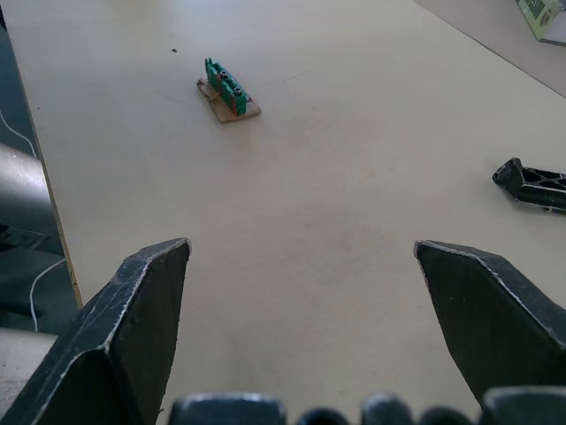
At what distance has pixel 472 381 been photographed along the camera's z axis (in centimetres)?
7.9

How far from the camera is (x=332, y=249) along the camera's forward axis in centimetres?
17.4

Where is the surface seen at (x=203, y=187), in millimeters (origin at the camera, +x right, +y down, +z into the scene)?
(-45, -14, 189)

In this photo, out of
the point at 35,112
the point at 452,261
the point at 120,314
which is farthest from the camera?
the point at 35,112

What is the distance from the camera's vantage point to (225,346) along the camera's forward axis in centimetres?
13.8

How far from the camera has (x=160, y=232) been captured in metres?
0.169

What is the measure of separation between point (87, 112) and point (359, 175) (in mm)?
173

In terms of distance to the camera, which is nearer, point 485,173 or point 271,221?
point 271,221

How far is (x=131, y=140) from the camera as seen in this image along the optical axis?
0.205 metres

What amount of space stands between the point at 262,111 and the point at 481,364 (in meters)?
0.198

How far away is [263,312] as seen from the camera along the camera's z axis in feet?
0.492

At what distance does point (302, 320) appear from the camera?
149 millimetres

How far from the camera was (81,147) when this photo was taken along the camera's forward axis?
0.197 metres

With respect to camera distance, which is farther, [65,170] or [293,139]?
[293,139]

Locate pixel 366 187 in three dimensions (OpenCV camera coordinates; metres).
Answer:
(0.046, -0.015, 0.202)

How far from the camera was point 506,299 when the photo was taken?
0.221ft

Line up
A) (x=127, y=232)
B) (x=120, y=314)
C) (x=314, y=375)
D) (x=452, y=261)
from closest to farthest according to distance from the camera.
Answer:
(x=120, y=314) < (x=452, y=261) < (x=314, y=375) < (x=127, y=232)

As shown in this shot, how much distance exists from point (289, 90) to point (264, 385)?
0.196 meters

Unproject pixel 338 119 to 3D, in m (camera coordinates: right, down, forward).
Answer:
(0.035, -0.064, 0.239)

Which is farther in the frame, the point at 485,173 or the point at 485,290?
the point at 485,173

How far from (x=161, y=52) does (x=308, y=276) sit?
0.696 ft

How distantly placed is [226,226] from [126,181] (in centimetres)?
6.2

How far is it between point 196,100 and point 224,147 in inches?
1.96
